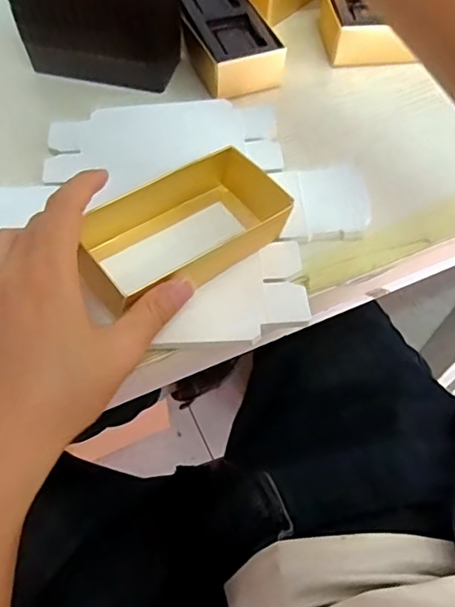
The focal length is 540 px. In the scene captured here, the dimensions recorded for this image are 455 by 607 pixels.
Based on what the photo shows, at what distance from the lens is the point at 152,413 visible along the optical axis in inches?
39.26

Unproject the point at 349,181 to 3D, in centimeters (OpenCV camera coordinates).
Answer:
(7.6, -7.6, 34.3)

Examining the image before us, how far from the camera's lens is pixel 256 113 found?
381 millimetres

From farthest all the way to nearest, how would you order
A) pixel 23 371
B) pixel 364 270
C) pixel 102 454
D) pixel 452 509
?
pixel 102 454, pixel 452 509, pixel 364 270, pixel 23 371

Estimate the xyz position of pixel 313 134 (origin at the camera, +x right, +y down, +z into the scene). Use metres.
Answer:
(0.059, -0.118, 0.381)

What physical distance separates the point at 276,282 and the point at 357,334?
247 millimetres

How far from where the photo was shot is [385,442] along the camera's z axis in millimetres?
420

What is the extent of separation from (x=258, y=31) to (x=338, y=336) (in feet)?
0.93

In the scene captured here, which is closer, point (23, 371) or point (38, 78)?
point (23, 371)

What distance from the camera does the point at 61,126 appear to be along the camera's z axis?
0.38 meters

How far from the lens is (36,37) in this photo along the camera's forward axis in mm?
387

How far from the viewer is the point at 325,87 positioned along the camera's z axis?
0.41 meters

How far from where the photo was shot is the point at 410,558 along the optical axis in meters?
0.34

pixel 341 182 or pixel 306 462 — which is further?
pixel 306 462

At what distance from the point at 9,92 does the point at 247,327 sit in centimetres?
27.4

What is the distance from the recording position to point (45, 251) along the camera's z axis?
233mm

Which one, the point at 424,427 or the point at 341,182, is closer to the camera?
the point at 341,182

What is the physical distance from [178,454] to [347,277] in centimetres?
76.3

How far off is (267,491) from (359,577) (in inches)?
3.36

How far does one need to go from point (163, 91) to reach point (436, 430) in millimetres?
337

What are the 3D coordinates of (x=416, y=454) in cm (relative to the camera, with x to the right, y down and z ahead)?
(14.0, 11.3, 40.8)

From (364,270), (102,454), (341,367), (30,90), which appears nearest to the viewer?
(364,270)

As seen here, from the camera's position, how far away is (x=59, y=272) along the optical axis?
23.0 cm
